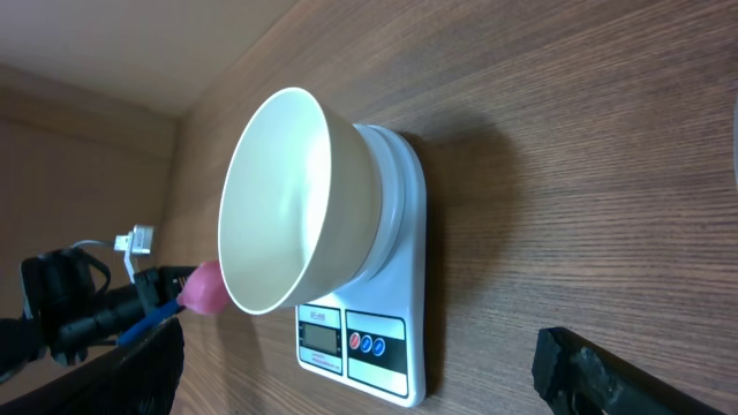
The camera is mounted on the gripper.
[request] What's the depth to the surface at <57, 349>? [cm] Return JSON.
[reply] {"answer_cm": 43.9}
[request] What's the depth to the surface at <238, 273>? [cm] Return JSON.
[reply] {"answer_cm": 31.1}
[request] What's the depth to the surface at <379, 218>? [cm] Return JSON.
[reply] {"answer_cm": 26.2}
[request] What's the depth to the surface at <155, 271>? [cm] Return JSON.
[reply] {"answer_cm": 47.9}
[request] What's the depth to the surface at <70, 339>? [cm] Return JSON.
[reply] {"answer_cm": 44.4}
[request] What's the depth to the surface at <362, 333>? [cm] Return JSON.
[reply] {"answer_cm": 29.2}
